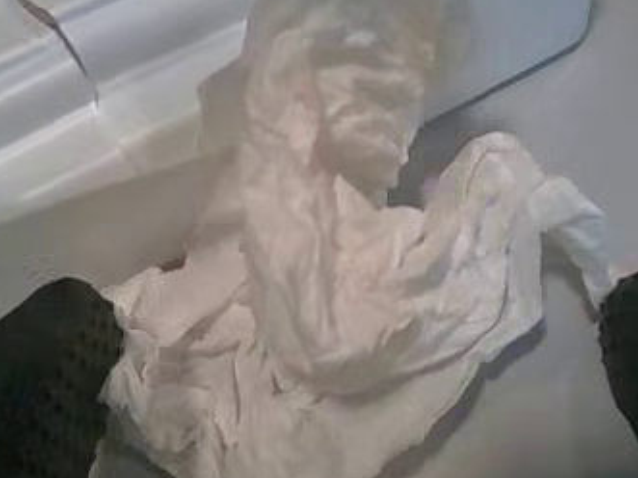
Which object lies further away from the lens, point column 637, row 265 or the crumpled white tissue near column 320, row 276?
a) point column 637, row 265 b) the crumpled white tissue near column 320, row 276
a) point column 637, row 265
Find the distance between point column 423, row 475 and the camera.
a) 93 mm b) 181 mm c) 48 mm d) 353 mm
a) 93 mm
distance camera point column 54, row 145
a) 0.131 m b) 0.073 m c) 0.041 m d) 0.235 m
a) 0.131 m
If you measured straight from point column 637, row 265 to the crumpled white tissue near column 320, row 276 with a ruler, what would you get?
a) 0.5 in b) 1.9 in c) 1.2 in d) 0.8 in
b) 1.9 in
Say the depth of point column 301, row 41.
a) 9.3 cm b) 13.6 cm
a) 9.3 cm
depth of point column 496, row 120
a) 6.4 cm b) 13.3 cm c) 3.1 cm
b) 13.3 cm
